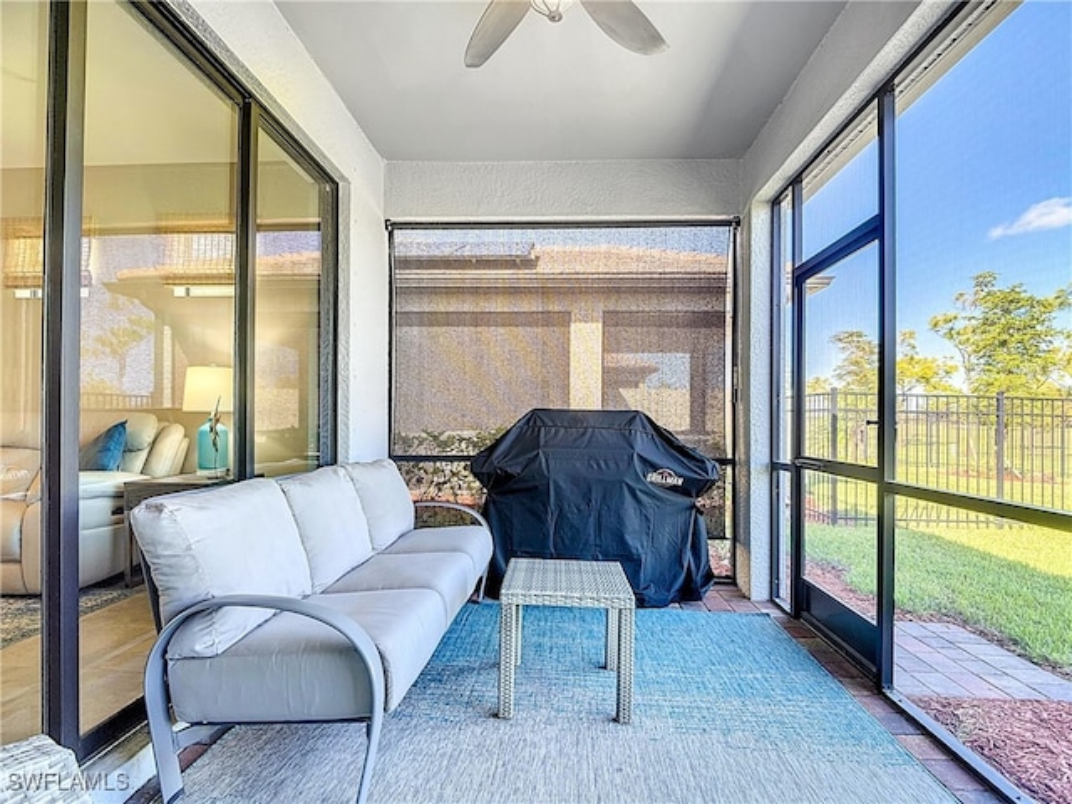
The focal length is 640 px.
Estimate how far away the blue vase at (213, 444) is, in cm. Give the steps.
Edges: (211, 417), (212, 471)
Actual size ≈ 21.6 cm
Size in pixels = √((212 - 211)² + (471 - 417)²) = 54 px
Depth = focal length × actual size / size in pixels = 640 × 21.6 / 54 = 256.0 cm
